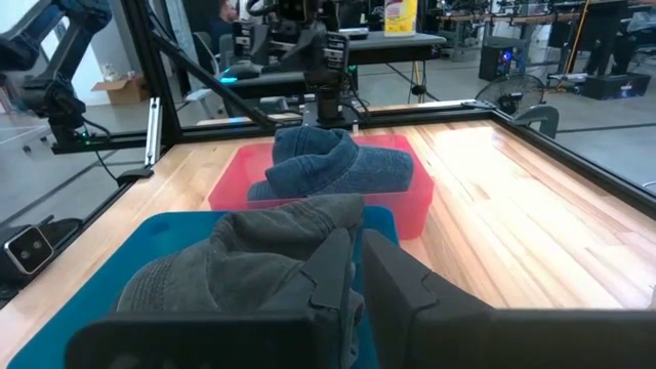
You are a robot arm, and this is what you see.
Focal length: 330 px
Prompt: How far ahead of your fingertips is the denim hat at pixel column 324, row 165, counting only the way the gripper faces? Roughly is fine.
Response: 28 centimeters

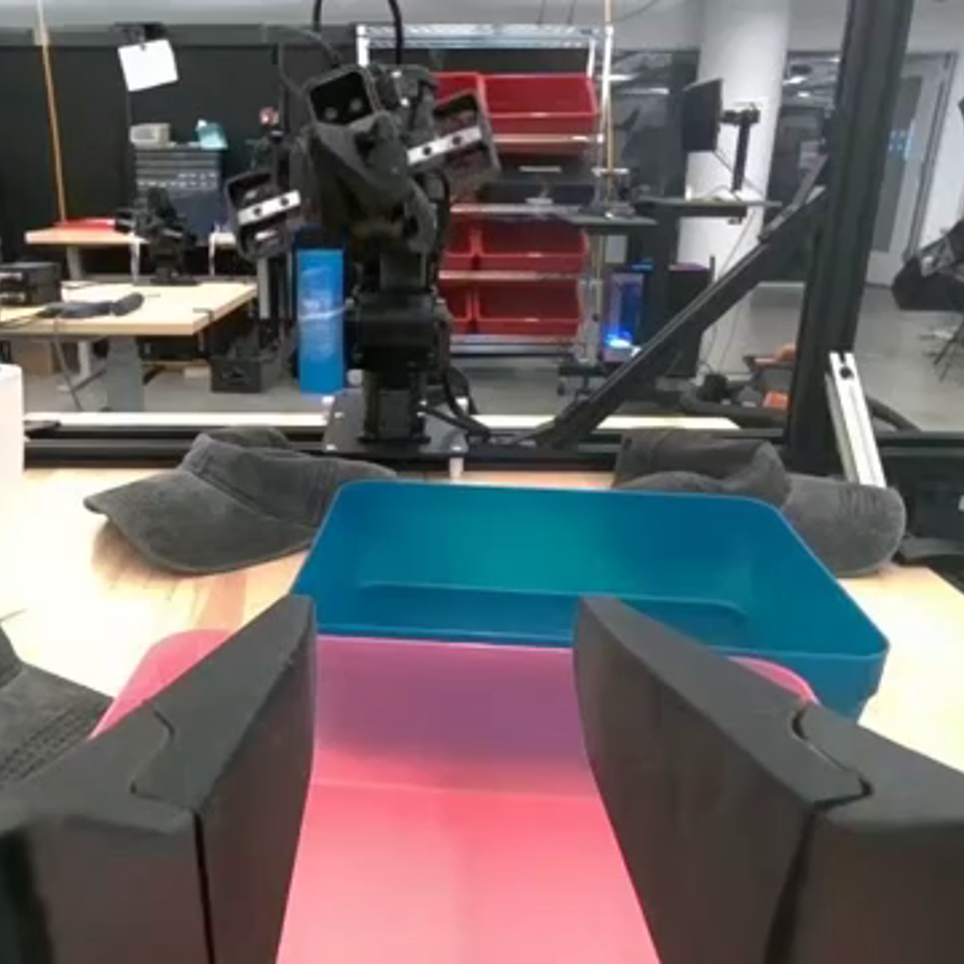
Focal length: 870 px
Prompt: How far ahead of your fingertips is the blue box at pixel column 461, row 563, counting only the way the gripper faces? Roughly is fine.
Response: 40 centimeters

